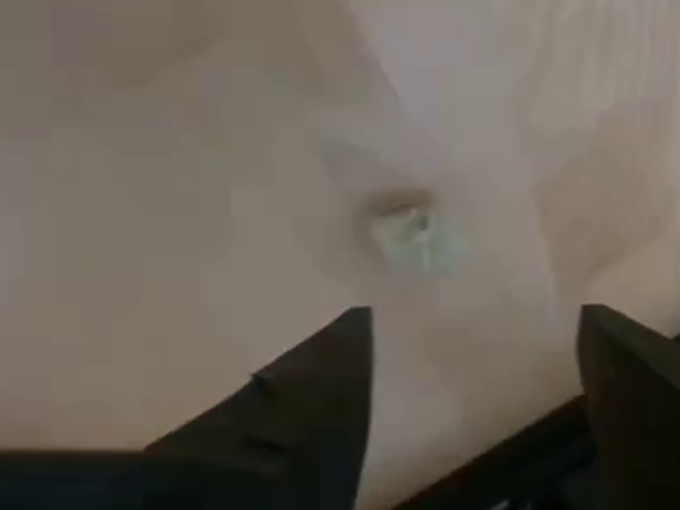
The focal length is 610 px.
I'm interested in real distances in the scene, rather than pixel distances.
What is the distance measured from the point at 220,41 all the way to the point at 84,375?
9.0 centimetres

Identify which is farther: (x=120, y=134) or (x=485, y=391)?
(x=485, y=391)

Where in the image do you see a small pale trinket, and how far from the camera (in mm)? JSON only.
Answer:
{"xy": [408, 237], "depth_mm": 162}

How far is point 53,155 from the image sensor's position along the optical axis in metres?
0.121

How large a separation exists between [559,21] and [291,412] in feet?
0.367

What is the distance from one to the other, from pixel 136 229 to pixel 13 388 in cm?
5.2

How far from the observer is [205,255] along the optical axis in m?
0.147

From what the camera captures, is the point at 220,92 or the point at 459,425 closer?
the point at 220,92

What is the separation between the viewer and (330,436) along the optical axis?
0.077 metres

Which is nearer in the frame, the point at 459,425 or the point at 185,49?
the point at 185,49

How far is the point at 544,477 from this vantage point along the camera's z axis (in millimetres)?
237

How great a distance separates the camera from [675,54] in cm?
15.0

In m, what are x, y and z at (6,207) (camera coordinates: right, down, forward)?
(-0.064, -0.009, 0.126)

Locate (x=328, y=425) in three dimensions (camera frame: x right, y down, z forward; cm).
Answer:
(-0.1, 2.1, 7.5)

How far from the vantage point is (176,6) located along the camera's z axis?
4.35 inches

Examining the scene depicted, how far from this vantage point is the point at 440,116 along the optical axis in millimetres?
141

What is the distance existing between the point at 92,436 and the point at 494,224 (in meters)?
0.123

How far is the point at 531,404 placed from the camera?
0.238 metres
